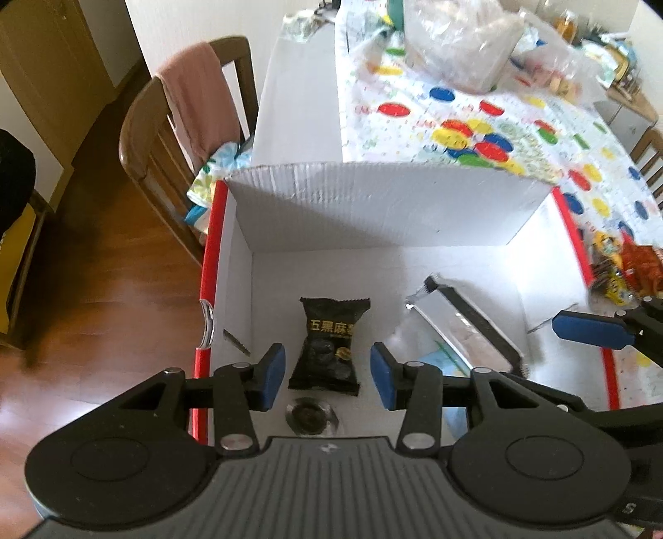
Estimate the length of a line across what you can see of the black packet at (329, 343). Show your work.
Physical span ≈ 7.1 cm
Edge pixels: (323, 388), (335, 300)
Span in the image = √((335 − 323)² + (388 − 300)²) = 89 px
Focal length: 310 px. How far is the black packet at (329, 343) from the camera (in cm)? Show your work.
Distance = focal length × physical span ÷ span in the image = 310 × 7.1 ÷ 89 = 24.7 cm
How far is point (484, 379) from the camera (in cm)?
8.5
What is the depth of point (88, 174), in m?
1.386
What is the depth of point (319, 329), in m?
0.234
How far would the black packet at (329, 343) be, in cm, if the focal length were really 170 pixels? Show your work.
Distance = focal length × physical span ÷ span in the image = 170 × 7.1 ÷ 89 = 13.6 cm
